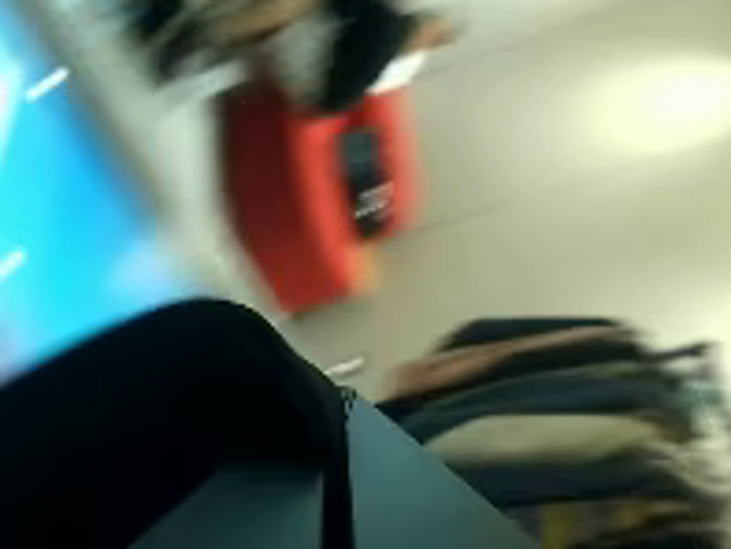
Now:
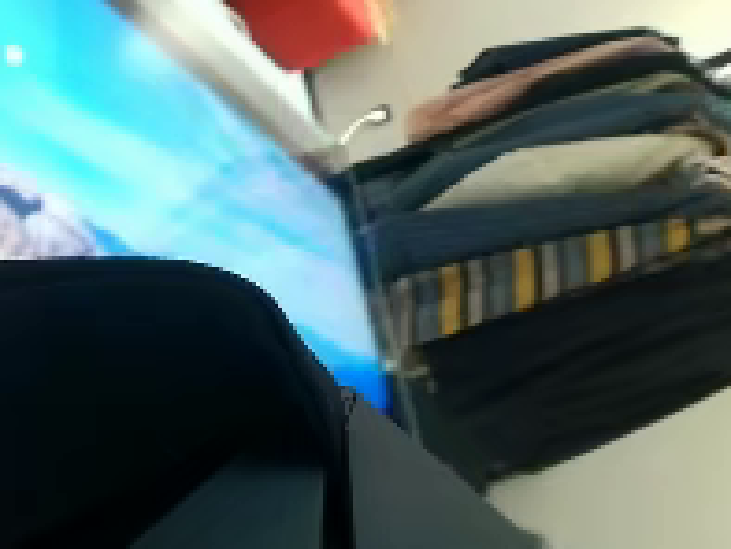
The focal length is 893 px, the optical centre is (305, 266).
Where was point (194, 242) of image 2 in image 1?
hidden
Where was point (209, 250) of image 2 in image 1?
hidden
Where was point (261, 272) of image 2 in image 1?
hidden
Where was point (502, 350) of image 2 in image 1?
out of view
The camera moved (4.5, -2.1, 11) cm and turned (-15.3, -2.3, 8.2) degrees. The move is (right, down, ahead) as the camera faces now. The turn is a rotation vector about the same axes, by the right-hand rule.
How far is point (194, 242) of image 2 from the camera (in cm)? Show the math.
Match in image 1: hidden, so can't triangulate
Depth by eye ≈ 88.4 cm
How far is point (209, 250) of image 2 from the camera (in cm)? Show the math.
Match in image 1: hidden, so can't triangulate
Depth by eye ≈ 90.8 cm
